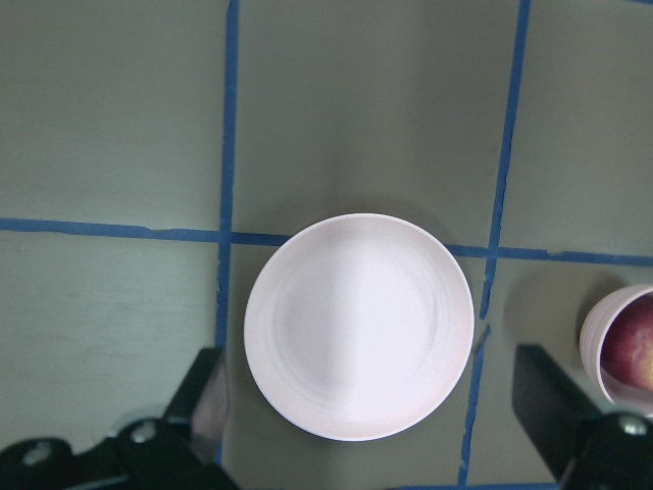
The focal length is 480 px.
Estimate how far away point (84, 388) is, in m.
0.403
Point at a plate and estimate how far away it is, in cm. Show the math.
Location: (359, 313)
Endpoints: (244, 327), (472, 327)
Apparent size = 472 − 244 = 228 px
Physical size ≈ 19.9 cm
Distance from the camera = focal length × physical size / apparent size = 480 × 19.9 / 228 = 41.9 cm
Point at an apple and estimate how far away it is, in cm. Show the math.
Location: (626, 352)
Endpoints: (626, 306), (626, 383)
Apparent size = 383 − 306 = 77 px
Physical size ≈ 6.7 cm
Distance from the camera = focal length × physical size / apparent size = 480 × 6.7 / 77 = 41.8 cm
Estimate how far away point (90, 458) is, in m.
0.099
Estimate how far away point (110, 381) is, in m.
0.406
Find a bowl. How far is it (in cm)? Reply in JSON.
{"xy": [606, 310], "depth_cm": 42.6}
